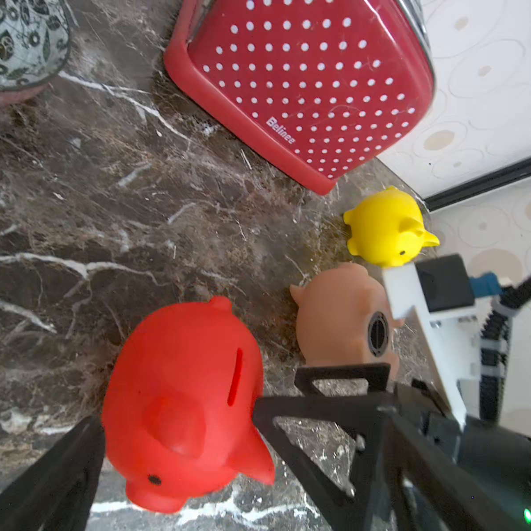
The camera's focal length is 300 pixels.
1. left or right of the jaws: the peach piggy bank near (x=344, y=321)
Hmm, right.
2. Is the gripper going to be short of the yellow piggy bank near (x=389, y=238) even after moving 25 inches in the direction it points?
no
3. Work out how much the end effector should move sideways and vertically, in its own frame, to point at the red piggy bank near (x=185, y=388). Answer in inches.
To center the red piggy bank near (x=185, y=388) on the tool axis, the gripper moves 1.2 inches to the left and 1.6 inches down.
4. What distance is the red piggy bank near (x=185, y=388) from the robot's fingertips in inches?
It's 2.9 inches.
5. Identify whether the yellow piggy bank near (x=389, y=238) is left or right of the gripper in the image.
Should be right.
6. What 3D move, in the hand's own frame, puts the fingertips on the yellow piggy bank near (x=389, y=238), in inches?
Move the gripper 8.5 inches to the right, 3.0 inches down and 13.5 inches forward.
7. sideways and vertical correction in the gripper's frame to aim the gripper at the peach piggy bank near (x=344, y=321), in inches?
The alignment correction needed for the peach piggy bank near (x=344, y=321) in the gripper frame is 4.1 inches to the right and 3.8 inches down.
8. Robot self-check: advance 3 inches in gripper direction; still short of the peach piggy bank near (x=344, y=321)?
yes
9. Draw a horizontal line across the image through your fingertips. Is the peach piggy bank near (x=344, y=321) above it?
Yes.
